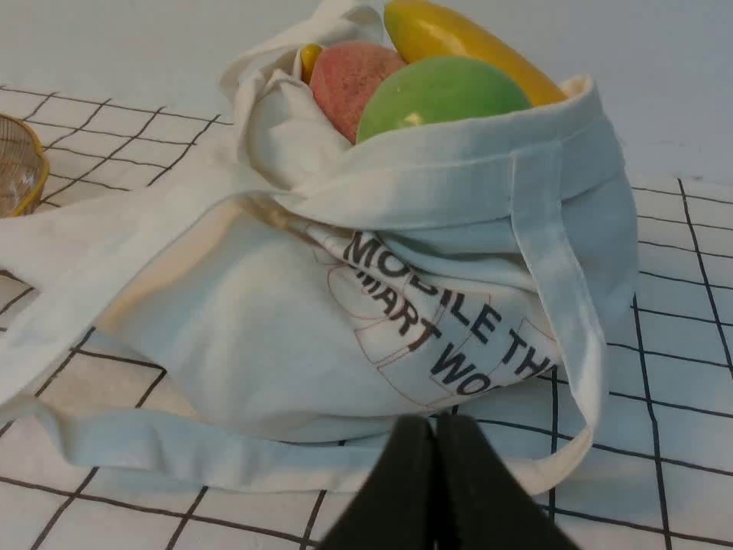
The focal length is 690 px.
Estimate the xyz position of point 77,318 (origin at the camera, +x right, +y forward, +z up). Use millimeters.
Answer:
(-86, 214, -13)

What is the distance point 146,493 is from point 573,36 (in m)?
0.405

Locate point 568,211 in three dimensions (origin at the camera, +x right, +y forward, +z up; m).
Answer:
(0.058, 0.196, 0.018)

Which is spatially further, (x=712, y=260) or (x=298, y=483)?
(x=712, y=260)

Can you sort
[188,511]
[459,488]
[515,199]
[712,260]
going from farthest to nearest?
[712,260], [188,511], [515,199], [459,488]

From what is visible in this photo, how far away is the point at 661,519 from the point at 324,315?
177mm

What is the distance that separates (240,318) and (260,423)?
33 millimetres

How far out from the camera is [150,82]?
0.602 m

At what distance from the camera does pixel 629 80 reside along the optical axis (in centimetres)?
49.4

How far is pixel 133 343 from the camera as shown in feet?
0.683

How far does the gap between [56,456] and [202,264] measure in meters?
0.148

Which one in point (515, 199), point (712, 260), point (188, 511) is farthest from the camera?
point (712, 260)

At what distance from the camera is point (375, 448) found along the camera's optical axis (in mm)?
302

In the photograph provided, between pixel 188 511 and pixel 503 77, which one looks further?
pixel 188 511

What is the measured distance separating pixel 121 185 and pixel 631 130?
372 mm

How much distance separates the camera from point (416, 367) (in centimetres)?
17.5

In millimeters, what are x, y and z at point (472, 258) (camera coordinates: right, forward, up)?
(29, 190, 5)

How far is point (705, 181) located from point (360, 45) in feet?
1.225

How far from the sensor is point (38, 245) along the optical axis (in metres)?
0.283

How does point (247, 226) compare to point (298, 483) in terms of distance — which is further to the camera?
point (298, 483)

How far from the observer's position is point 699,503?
27.6cm

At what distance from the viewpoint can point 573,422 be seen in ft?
1.010

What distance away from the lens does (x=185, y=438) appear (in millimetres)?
304
